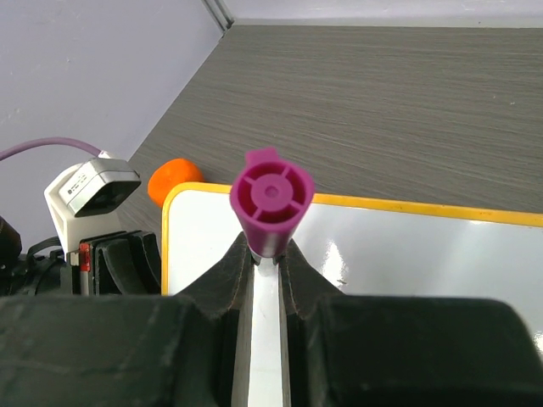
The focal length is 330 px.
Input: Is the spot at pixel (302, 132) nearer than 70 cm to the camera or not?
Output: yep
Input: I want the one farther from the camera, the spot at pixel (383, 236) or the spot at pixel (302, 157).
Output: Looks like the spot at pixel (302, 157).
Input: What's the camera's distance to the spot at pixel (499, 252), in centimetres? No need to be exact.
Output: The camera is 15 cm from the spot at pixel (499, 252).
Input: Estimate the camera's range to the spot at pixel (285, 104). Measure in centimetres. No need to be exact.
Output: Around 51 cm.
